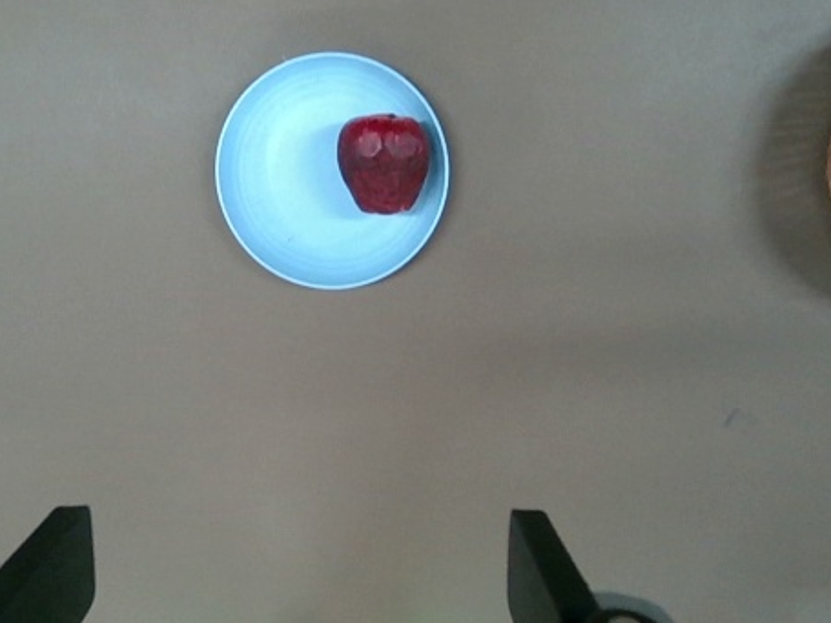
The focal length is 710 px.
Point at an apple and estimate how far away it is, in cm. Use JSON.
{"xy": [385, 144], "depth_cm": 54.3}
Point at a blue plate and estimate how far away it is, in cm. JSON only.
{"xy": [288, 204], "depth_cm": 62.2}
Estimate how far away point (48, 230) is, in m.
0.646
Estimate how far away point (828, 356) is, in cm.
61.9
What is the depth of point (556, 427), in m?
0.646
